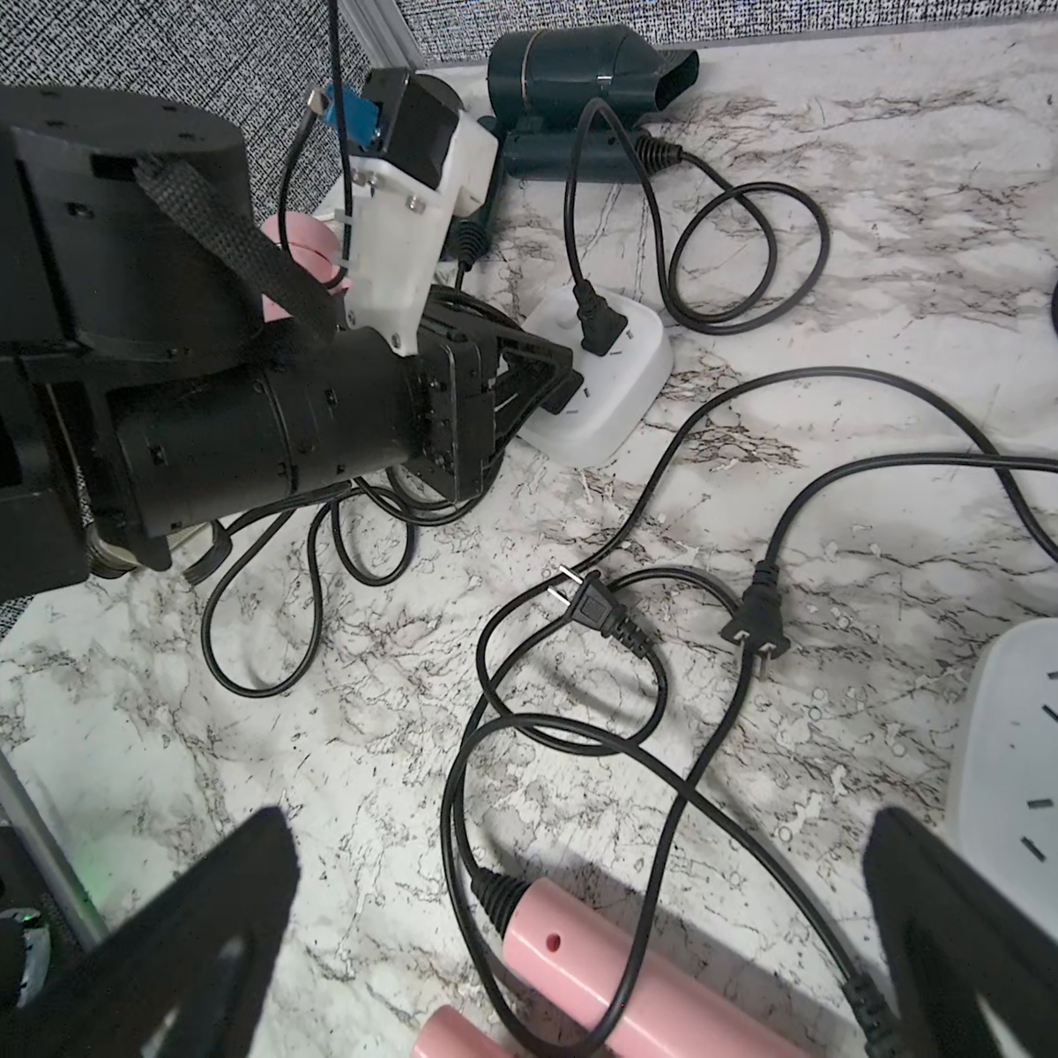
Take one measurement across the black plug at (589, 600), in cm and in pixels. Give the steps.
True span ≈ 5.9 cm
Endpoints: (561, 566), (627, 648)
Span in pixels = sqrt((627 - 561)^2 + (648 - 566)^2) = 105 px
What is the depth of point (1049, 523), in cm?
25.9
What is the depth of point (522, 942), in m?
0.235
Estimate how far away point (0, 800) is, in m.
0.427
